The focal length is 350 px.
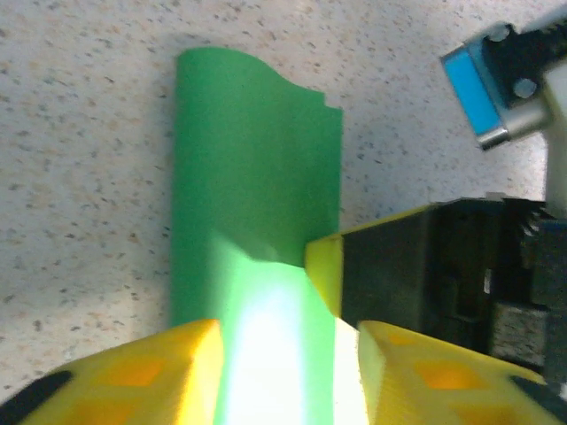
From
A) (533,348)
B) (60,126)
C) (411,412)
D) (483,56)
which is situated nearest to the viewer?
(411,412)

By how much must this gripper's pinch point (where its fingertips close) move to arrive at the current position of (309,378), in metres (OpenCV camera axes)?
(0.012, 0.051, 0.082)

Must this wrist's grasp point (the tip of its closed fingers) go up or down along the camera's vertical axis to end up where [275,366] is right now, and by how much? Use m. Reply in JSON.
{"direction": "down", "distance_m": 0.041}

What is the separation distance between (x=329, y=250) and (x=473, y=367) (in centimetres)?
8.5

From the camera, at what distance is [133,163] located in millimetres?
146

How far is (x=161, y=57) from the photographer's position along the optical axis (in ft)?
0.500

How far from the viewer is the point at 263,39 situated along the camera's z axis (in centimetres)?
17.2

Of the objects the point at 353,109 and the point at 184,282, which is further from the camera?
the point at 353,109

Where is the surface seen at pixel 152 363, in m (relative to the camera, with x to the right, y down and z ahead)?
(-0.027, 0.032, 0.072)

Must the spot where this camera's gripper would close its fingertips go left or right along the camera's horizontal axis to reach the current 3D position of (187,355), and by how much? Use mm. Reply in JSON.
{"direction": "left", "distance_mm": 21}

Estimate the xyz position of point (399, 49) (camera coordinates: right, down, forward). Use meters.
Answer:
(0.070, -0.098, 0.207)

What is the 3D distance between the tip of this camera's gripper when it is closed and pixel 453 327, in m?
0.064

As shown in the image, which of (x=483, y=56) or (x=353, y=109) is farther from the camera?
(x=353, y=109)

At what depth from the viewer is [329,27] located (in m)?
0.188

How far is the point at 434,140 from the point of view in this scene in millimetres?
216

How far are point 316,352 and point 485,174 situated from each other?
0.545 feet

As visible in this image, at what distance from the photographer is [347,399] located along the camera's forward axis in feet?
0.607

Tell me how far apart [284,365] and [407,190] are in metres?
0.121

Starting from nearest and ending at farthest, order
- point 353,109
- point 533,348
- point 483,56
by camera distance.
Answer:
1. point 533,348
2. point 483,56
3. point 353,109

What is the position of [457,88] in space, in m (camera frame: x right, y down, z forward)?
(0.060, -0.043, 0.118)

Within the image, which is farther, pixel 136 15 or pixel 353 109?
pixel 353 109

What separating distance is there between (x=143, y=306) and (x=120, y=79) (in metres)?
0.097

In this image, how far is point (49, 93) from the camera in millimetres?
135

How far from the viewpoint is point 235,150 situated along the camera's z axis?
0.521 ft

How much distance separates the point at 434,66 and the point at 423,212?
0.466 ft

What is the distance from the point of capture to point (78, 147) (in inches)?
5.45

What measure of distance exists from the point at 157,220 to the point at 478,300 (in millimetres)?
127
